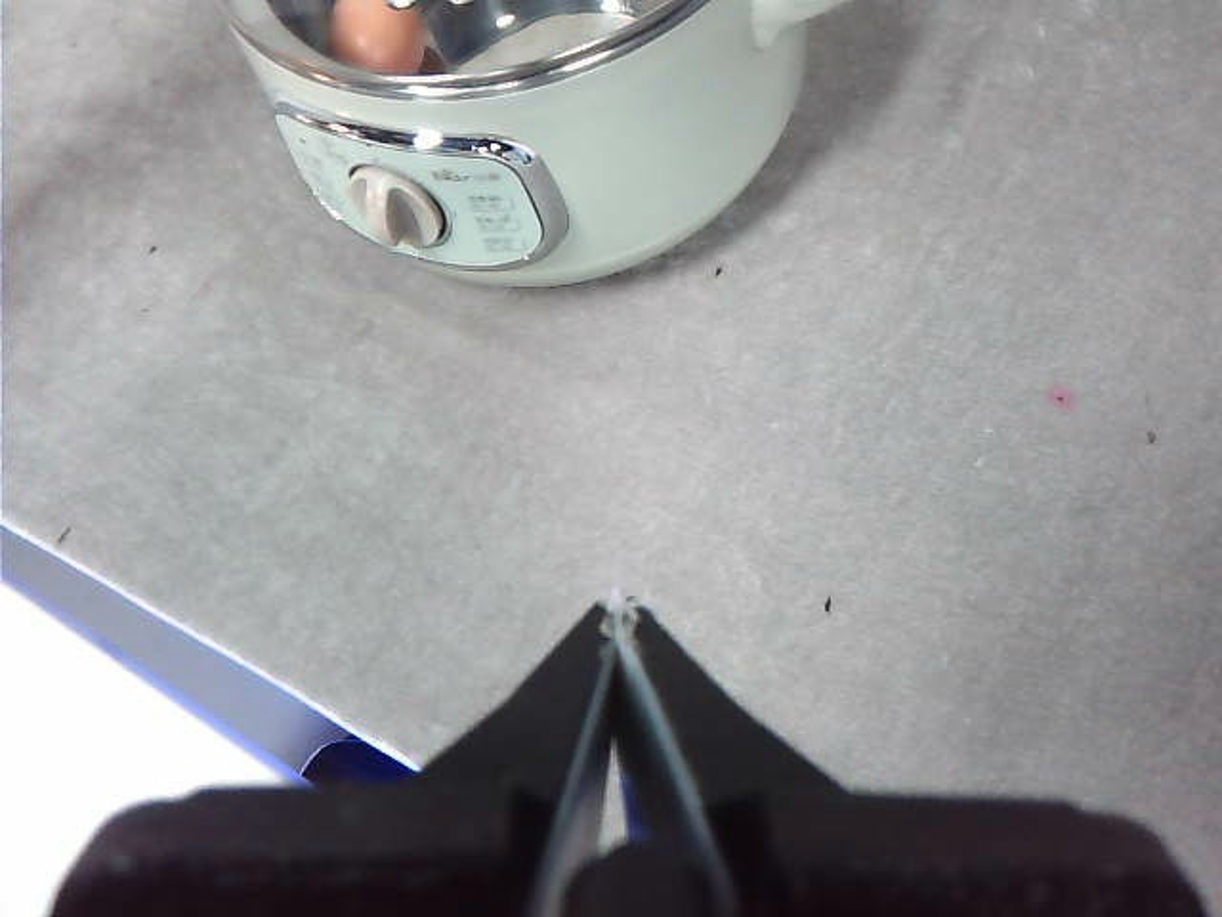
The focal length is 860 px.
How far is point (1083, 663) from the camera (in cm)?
32.2
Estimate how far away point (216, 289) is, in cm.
44.4
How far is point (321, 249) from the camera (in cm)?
44.5
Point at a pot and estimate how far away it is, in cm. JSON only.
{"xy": [631, 172], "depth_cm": 33.8}
